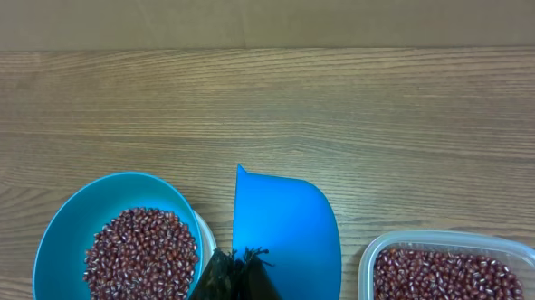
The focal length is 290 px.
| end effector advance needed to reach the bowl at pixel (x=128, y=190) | 8.2 inches |
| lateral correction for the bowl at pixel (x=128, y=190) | Left |
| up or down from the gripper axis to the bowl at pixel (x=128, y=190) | Down |
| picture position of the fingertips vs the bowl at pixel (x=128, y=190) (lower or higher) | Lower |
